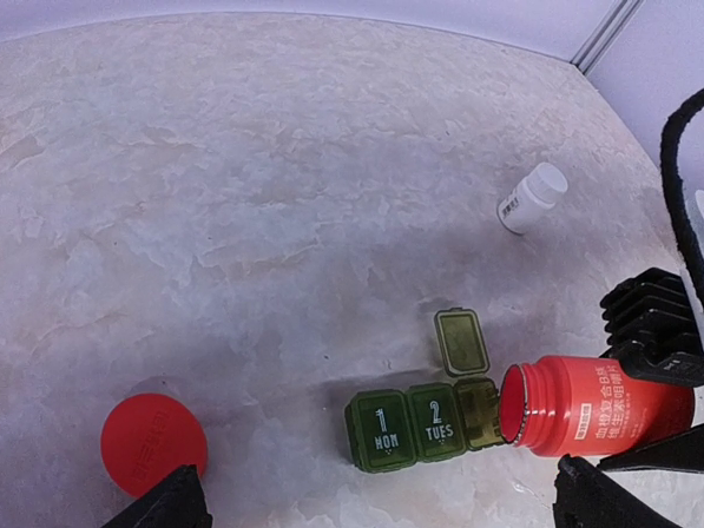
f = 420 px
To be level with the red bottle at (564, 406), the gripper must still advance 65 millimetres.
For the TCP to aim directly at the white bottle at (543, 187), the required in-plane correction is 125 millimetres to the right and 25 millimetres up.
The z-distance from the camera to the white bottle at (543, 187) is 288 millimetres.
Taken left-right from the claw, the red bottle at (564, 406) is located 84 millimetres to the right.
